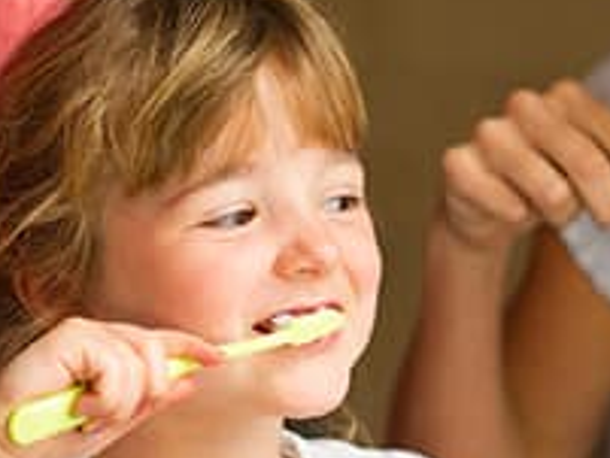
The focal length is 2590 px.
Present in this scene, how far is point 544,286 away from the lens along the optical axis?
180 cm

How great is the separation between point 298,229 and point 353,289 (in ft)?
0.13

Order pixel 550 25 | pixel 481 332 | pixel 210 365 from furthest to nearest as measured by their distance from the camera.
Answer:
pixel 550 25 → pixel 481 332 → pixel 210 365

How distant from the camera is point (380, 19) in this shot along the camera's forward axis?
2358 millimetres

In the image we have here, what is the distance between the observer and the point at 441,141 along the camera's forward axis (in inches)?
93.4

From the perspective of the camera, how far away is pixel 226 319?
1273mm

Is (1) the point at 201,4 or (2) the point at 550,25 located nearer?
(1) the point at 201,4

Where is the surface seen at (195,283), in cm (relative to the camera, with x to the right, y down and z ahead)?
(-5, 3, 127)

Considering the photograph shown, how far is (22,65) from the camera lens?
138 centimetres

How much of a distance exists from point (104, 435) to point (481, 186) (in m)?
0.49

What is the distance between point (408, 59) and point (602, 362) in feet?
2.08

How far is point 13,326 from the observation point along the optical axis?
1369 millimetres

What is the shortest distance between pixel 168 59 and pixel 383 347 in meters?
1.16

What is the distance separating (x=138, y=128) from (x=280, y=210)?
0.08m

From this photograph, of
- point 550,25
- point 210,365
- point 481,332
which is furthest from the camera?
point 550,25

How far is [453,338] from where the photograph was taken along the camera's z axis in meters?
1.72

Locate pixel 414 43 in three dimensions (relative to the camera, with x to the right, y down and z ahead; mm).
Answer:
(100, -169, 2362)

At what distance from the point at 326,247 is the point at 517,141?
385 millimetres

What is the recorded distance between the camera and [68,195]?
1.31 meters

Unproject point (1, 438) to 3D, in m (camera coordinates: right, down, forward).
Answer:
(-0.14, 0.09, 1.16)

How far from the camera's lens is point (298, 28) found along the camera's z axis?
1335mm

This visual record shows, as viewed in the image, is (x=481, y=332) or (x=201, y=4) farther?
(x=481, y=332)
